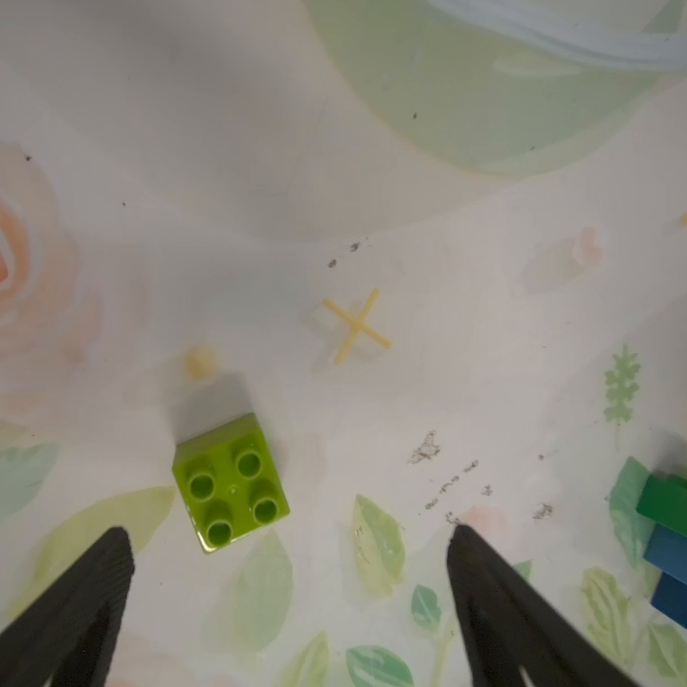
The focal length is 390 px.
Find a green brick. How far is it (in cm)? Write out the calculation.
Position in the image: (222, 468)
Edge pixels: (184, 502), (273, 464)
Size in pixels = sqrt((273 - 184)^2 + (502 - 464)^2) = 97 px
Real size: about 3.1 cm
Distance = focal length * real size / size in pixels = 390 * 3.1 / 97 = 12.5 cm
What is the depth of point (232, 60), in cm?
14.1
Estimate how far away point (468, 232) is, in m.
0.17
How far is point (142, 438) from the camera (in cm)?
14.1
